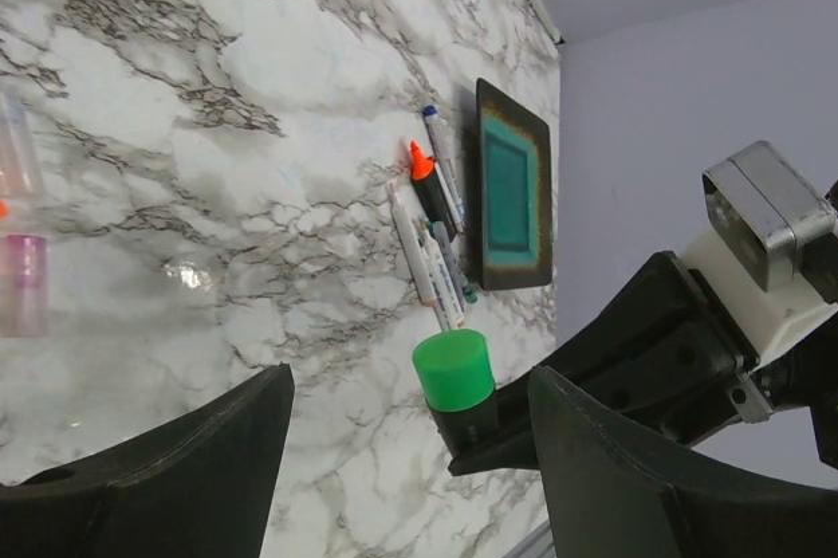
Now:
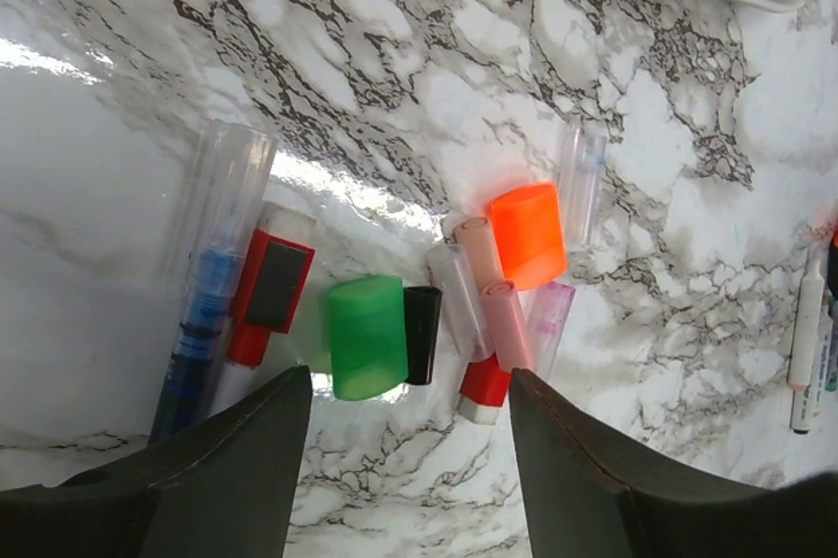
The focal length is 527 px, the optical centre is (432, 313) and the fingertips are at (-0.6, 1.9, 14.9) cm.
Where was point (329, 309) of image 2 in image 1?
out of view
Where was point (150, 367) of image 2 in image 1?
out of view
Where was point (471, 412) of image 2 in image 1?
out of view
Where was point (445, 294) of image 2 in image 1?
out of view
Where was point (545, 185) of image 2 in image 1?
out of view
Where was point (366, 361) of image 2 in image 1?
out of view
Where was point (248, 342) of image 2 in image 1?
out of view
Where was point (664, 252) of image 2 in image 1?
[189, 199]
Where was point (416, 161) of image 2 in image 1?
out of view
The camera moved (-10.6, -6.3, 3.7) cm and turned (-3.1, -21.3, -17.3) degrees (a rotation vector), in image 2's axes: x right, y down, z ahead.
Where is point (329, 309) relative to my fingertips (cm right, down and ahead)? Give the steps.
Match in image 1: out of view, so can't triangulate
Depth by eye: about 14.2 cm
Right of the camera = (x - centre x) * depth / focal length = (329 - 432) * 14.2 / 527 = -2.8 cm
Down from the camera = (y - centre y) * depth / focal length = (309 - 313) * 14.2 / 527 = -0.1 cm
Offset = (right, down, depth) - fingertips = (-2.8, -0.1, 14.2) - (-0.6, 1.9, 14.9) = (-2.2, -2.0, -0.7) cm
Between the fingers? no
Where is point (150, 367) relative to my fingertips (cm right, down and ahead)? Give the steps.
Match in image 1: out of view, so can't triangulate
Depth by eye: about 12.8 cm
Right of the camera = (x - centre x) * depth / focal length = (150 - 432) * 12.8 / 527 = -6.8 cm
Down from the camera = (y - centre y) * depth / focal length = (367 - 313) * 12.8 / 527 = 1.3 cm
Offset = (right, down, depth) - fingertips = (-6.8, 1.3, 12.8) - (-0.6, 1.9, 14.9) = (-6.2, -0.6, -2.1) cm
Between the fingers? no
